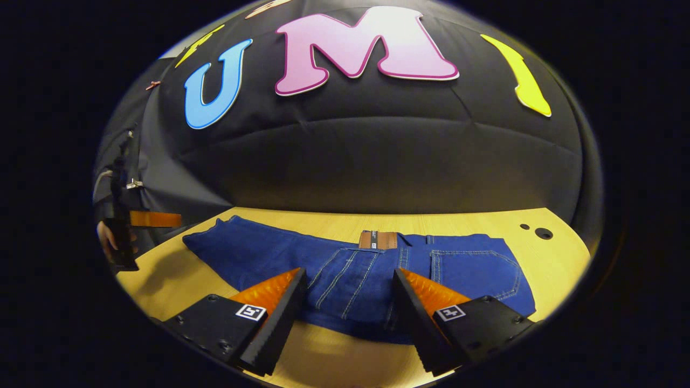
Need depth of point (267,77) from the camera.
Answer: approximately 25.5 cm
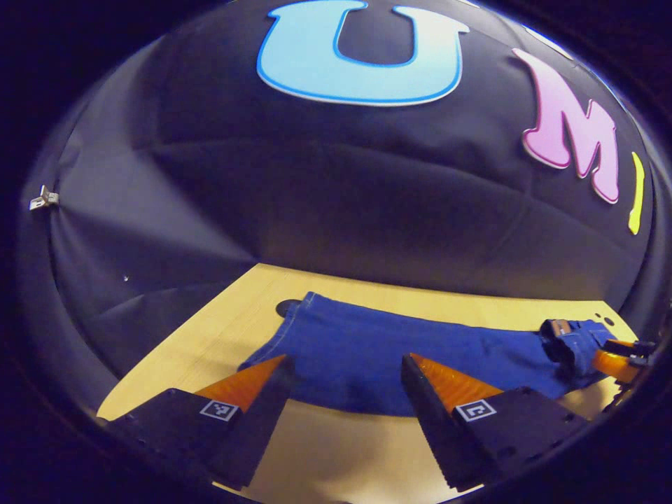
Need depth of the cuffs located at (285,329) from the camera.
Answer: approximately 30.7 cm
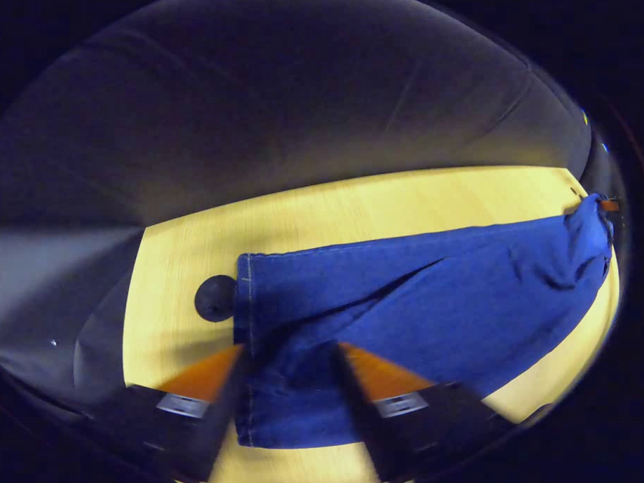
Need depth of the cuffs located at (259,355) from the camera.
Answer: approximately 18.3 cm
